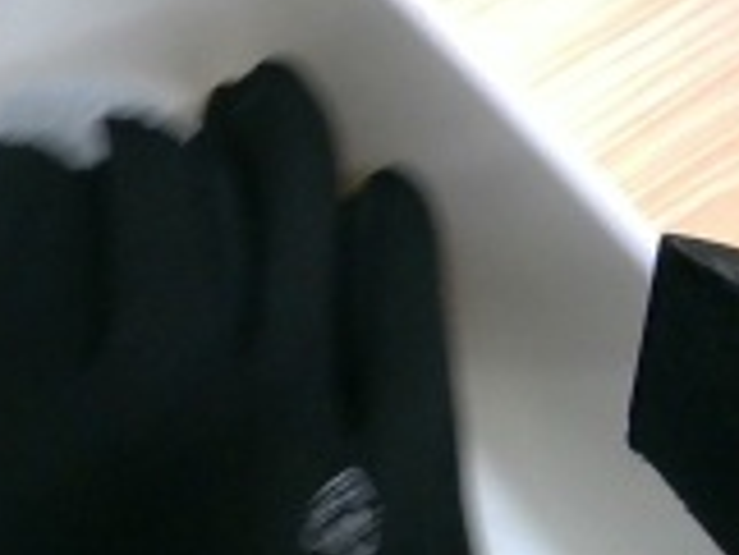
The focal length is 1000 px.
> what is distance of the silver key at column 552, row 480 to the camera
silver key not found
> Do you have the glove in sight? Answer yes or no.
yes
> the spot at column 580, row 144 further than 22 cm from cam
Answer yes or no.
yes
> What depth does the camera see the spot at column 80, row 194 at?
23.1 cm
